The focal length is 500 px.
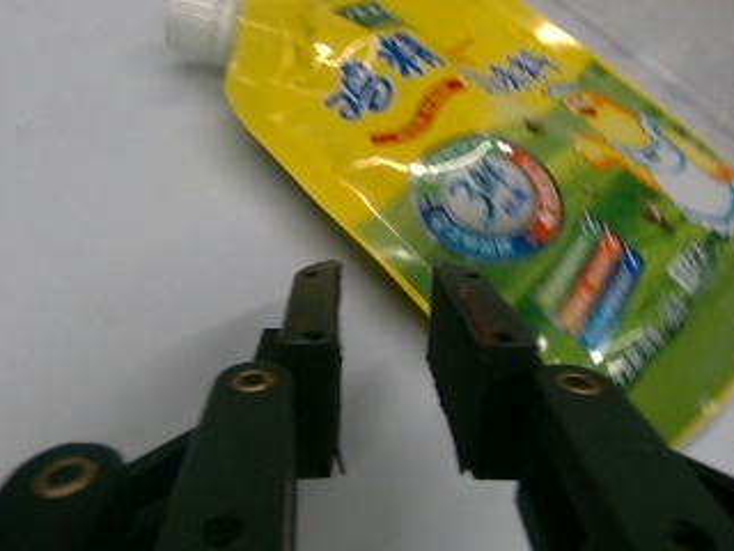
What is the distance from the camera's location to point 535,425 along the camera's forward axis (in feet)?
0.24

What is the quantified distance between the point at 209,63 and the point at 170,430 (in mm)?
130

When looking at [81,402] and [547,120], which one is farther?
[547,120]

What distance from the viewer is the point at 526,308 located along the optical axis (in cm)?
11.5

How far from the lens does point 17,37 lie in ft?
0.55

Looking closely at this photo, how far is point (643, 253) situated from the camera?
0.474 ft

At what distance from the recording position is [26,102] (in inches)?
5.99

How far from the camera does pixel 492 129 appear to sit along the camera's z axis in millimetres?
154

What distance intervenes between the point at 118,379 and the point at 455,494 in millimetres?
84

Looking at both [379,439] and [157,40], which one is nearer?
[379,439]

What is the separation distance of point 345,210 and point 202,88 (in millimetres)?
78

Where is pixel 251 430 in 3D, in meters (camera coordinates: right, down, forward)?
(-0.014, 0.019, 0.061)

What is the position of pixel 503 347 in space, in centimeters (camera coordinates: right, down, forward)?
(2.0, 1.1, 7.5)

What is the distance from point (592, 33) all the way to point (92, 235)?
0.793ft

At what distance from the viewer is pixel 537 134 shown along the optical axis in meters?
0.16

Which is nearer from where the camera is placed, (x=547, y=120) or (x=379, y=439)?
(x=379, y=439)

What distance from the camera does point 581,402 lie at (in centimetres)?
6.8

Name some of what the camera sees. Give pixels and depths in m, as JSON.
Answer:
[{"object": "pouch", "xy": [540, 196], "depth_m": 0.144}]
